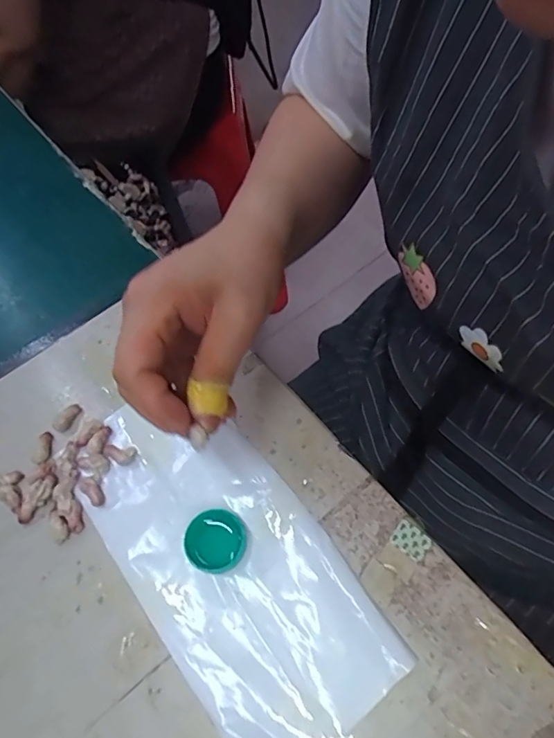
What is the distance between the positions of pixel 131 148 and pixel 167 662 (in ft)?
2.146

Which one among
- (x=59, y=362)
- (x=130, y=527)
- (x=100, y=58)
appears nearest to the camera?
(x=130, y=527)

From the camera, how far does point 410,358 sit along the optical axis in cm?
39.5

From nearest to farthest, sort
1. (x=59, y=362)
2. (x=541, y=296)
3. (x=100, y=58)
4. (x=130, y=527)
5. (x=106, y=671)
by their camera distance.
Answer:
1. (x=541, y=296)
2. (x=106, y=671)
3. (x=130, y=527)
4. (x=59, y=362)
5. (x=100, y=58)

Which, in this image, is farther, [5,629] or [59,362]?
[59,362]

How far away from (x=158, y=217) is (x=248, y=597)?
0.550 metres

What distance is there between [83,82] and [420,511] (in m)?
0.671

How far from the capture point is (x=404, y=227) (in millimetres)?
309

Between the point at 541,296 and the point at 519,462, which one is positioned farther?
the point at 519,462

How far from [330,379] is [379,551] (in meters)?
0.252

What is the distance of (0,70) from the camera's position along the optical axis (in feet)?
1.853

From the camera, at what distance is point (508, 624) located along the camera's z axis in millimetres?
247

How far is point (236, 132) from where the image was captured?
933 millimetres

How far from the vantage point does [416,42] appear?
0.257 metres

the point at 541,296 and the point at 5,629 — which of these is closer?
the point at 541,296

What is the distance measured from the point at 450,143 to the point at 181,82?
585 mm

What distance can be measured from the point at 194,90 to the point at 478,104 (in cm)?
61.7

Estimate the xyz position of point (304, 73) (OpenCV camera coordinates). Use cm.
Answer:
(2.0, -21.5, 36.4)

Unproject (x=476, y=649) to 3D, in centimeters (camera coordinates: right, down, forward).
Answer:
(9.8, 13.7, 24.5)

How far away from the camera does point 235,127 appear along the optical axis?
0.926 m

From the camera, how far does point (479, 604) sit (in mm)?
253

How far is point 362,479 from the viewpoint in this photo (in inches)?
11.31

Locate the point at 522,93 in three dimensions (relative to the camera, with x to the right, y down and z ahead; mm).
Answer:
(104, -117, 213)
